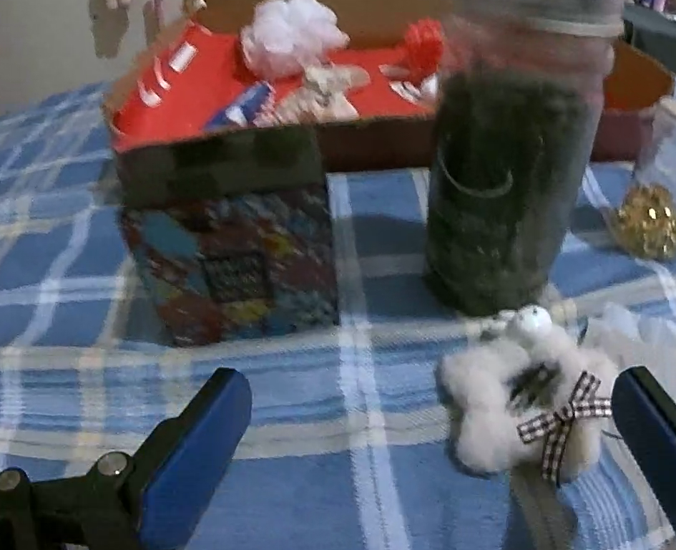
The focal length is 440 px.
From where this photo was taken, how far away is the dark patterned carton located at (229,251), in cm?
roughly 13.7 cm
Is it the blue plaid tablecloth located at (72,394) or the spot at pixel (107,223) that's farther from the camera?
the spot at pixel (107,223)
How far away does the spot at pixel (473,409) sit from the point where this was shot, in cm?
roughly 12.8 cm
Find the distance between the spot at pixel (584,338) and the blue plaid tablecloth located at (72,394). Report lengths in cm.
roughly 20.3 cm
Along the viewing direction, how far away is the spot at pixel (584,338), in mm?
roughly 150 mm
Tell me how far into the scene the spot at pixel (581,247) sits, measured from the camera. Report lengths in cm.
roughly 19.3 cm
